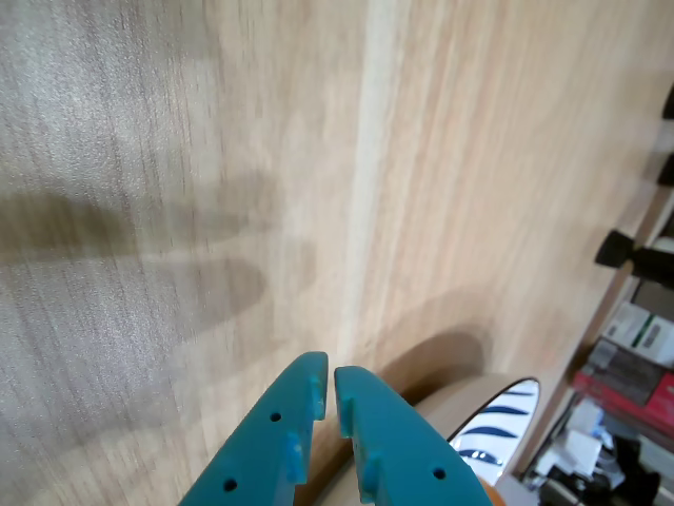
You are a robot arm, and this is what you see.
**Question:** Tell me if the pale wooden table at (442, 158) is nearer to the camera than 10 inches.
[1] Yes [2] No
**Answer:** [1] Yes

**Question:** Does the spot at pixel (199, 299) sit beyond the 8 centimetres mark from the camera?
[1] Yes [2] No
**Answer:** [1] Yes

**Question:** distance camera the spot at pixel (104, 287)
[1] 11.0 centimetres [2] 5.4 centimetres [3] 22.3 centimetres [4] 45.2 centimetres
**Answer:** [1] 11.0 centimetres

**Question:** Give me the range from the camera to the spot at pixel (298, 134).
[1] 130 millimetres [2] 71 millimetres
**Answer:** [1] 130 millimetres

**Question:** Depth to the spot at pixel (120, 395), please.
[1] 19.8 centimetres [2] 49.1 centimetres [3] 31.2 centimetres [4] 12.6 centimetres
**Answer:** [4] 12.6 centimetres

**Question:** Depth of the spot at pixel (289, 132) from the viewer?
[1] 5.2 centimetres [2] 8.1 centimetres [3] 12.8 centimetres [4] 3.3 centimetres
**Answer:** [3] 12.8 centimetres

